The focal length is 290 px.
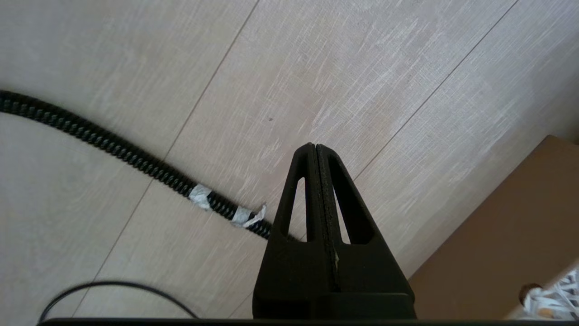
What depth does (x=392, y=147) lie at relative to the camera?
1.154 ft

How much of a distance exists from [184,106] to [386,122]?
223mm

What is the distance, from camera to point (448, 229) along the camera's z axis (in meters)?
0.417

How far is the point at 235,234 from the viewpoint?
1.309 feet

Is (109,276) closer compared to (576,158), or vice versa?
(576,158)

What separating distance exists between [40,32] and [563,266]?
549 mm

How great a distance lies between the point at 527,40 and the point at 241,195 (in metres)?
0.356

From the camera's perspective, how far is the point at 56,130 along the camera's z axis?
0.317 metres

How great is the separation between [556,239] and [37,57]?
0.550 m

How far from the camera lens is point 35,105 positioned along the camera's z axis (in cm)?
29.4

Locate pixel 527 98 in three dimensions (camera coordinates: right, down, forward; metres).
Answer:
(0.274, -0.078, 0.333)

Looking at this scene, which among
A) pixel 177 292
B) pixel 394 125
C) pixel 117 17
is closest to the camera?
pixel 117 17

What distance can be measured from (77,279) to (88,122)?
0.253 m

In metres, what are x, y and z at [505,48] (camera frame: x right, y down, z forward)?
(0.228, -0.124, 0.306)

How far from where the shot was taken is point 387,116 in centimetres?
33.3

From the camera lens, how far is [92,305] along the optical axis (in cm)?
44.7

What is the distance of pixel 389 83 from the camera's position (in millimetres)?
315

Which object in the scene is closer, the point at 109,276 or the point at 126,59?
the point at 126,59

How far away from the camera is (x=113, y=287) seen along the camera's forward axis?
0.432 meters

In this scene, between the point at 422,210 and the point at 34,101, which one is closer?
the point at 34,101

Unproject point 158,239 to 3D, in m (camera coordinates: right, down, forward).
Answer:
(-0.171, 0.096, 0.395)

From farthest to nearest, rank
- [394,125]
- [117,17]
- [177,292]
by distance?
[177,292], [394,125], [117,17]

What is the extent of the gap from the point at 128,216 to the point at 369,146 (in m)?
0.312
